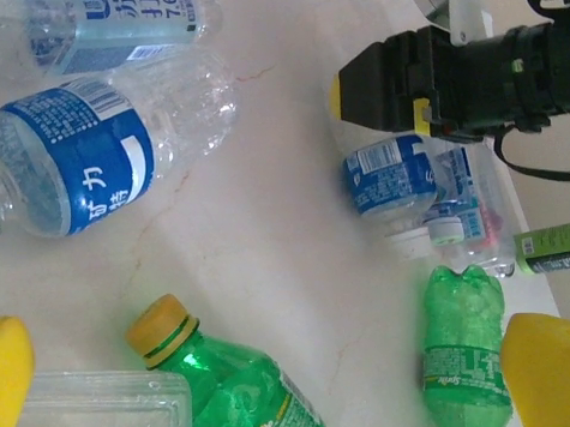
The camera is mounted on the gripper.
The green bottle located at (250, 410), as compared with the label, is found further to the right in the image.
Vertical direction in the photo, the label to the green bottle: down.
